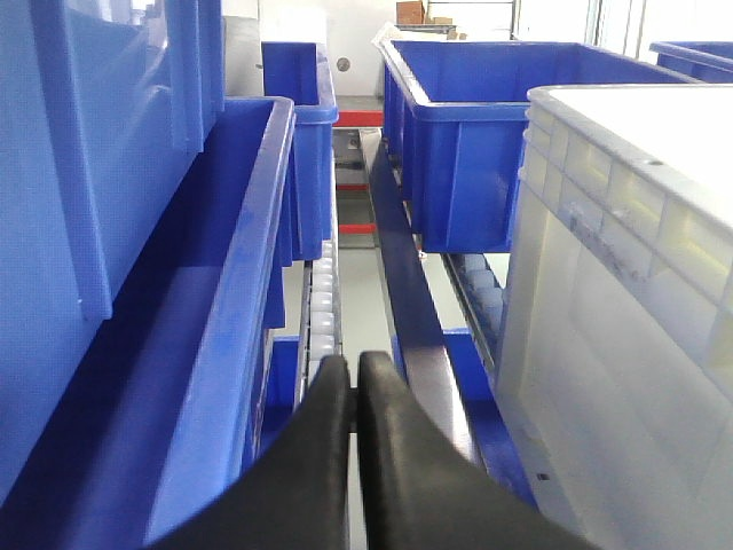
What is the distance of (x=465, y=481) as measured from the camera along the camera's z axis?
0.231 ft

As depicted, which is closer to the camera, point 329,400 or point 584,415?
point 329,400

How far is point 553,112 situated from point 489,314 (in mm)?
254

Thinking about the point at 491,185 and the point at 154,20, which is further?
the point at 491,185

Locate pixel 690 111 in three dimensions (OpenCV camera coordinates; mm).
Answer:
(209, -85, 351)

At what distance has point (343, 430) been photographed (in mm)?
89

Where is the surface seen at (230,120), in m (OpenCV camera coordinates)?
(-0.103, -0.110, 0.485)

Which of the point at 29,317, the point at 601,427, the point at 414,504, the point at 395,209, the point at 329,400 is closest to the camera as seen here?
the point at 414,504

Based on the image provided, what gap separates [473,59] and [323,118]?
0.480 meters

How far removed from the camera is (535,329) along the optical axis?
0.349m

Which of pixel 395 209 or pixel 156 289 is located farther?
pixel 395 209

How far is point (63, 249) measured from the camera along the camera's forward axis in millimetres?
197

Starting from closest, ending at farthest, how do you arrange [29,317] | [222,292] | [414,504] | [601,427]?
[414,504], [29,317], [222,292], [601,427]

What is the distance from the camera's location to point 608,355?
0.263 m

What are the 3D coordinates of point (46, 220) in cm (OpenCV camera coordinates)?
(-9.9, -0.9, 18.5)

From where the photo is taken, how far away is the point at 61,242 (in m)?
0.195

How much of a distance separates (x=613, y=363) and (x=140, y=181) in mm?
239

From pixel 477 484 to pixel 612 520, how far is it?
24.4cm

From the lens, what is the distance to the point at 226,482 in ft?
0.495

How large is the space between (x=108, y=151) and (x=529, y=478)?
285 millimetres

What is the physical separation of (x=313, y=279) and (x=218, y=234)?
100mm

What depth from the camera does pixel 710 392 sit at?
209mm

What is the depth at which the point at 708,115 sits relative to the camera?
353 mm
